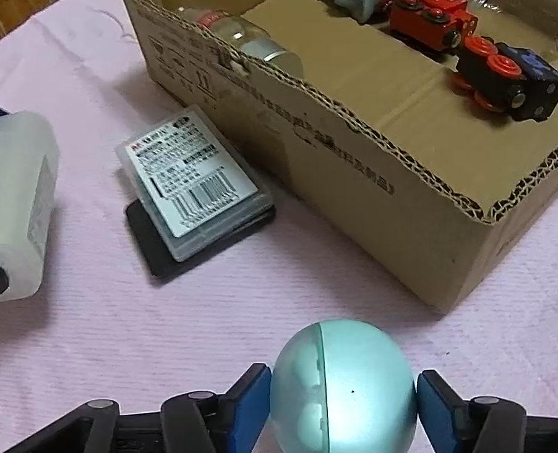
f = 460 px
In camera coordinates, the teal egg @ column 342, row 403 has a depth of 12 centimetres.
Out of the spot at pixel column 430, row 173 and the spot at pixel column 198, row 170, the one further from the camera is the spot at pixel column 198, row 170.
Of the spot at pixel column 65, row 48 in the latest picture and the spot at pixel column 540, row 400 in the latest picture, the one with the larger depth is the spot at pixel column 65, row 48 in the latest picture.
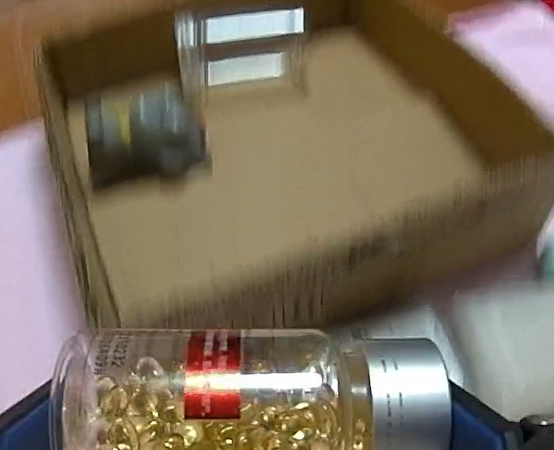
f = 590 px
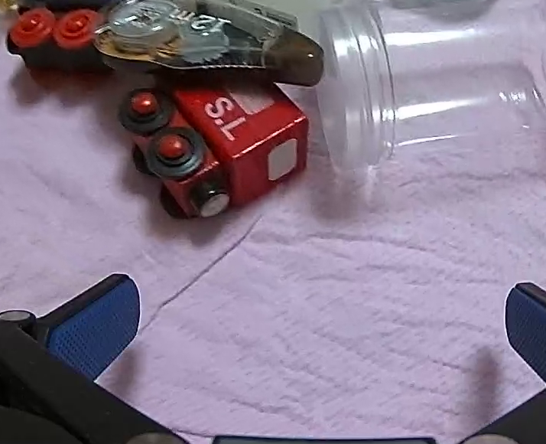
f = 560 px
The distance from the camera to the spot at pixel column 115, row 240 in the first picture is 24 centimetres.
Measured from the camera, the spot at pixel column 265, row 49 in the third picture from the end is 22 centimetres away.
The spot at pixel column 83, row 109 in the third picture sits 21 centimetres from the camera.
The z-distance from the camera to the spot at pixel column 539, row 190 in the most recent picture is 18 centimetres.
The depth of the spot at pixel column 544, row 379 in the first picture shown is 17 centimetres.
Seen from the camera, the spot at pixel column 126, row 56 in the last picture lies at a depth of 18 centimetres.
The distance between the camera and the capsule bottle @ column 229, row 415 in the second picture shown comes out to 12 centimetres.
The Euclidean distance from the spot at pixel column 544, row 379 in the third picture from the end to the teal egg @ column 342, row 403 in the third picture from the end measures 11 centimetres.
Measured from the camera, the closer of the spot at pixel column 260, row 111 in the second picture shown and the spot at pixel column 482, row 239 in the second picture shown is the spot at pixel column 482, row 239 in the second picture shown.
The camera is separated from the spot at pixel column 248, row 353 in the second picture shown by 13 centimetres.
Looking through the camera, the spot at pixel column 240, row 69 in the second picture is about 42 centimetres away.
